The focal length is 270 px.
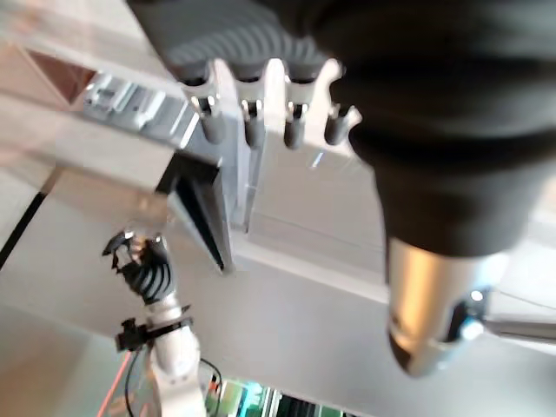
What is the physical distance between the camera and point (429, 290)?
74mm

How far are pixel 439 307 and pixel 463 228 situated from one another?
28 millimetres

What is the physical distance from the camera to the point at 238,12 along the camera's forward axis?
0.07 m

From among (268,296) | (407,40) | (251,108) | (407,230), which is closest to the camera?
(407,40)

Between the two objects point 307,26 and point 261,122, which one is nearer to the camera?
point 307,26

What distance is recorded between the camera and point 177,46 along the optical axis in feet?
0.25

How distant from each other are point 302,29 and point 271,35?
0.01m

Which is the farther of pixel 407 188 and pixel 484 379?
pixel 484 379

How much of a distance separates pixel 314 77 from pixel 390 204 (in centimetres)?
8.9

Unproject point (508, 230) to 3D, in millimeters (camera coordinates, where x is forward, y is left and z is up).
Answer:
(61, -50, -2)

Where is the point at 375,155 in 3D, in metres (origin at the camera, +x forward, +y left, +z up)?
(0.064, -0.022, 0.016)

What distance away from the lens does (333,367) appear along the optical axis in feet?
2.96

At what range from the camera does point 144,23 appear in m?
0.07

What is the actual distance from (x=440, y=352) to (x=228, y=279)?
90.5 cm

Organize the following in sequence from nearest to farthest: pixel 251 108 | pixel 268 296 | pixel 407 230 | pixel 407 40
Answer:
pixel 407 40 < pixel 407 230 < pixel 251 108 < pixel 268 296

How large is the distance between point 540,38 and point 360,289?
3.343 feet

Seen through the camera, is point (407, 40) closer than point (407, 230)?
Yes

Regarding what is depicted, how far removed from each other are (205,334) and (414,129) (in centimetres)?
94.8

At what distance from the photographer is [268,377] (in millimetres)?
864

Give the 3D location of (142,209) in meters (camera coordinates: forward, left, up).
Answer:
(0.327, 0.170, 0.017)

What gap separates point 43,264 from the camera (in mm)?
861

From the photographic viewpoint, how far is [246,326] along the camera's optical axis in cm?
90.4

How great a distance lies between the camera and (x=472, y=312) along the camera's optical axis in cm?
7.6
